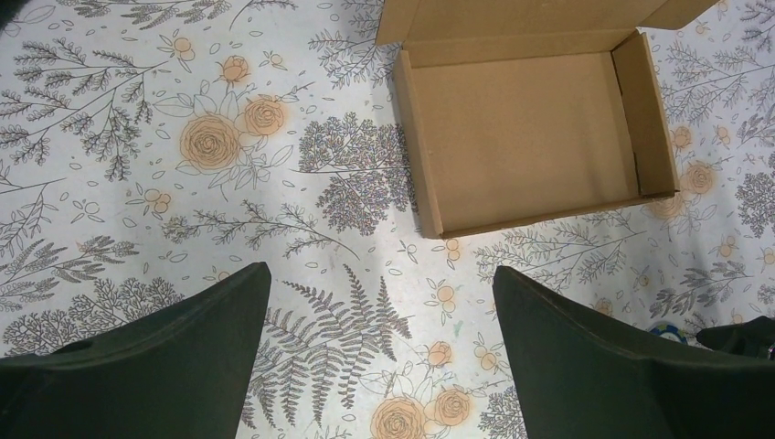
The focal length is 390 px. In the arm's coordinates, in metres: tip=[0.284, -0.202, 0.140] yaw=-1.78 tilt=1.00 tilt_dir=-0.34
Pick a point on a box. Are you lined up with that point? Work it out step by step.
Box: at (528, 96)
Going straight down, the gripper lands at: (349, 270)
Error right in the image ≈ 0.142 m
Error up in the image ≈ 0.139 m
Image right, in the arm's axes = (cos(yaw), sin(yaw)) = (cos(-1.78), sin(-1.78)) = (-0.208, -0.978)
Image up, in the arm's axes = (-sin(yaw), cos(yaw)) = (0.978, -0.208)
Move = error right × image right + error up × image up = 0.142 × (-0.208, -0.978) + 0.139 × (0.978, -0.208) = (0.106, -0.168) m
Goal = tip + move = (0.284, -0.202) + (0.106, -0.168) = (0.390, -0.370) m
Distance to move = √(0.106² + (-0.168)²) = 0.199 m
Lined up (within 0.02 m)? 0.199 ≥ 0.02, so no
